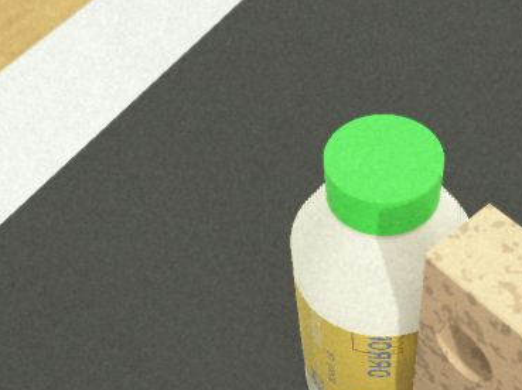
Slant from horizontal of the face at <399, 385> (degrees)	90
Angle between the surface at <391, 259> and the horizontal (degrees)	60
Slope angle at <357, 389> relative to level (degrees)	90
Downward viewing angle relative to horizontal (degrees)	49
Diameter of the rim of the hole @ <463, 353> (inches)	0.7
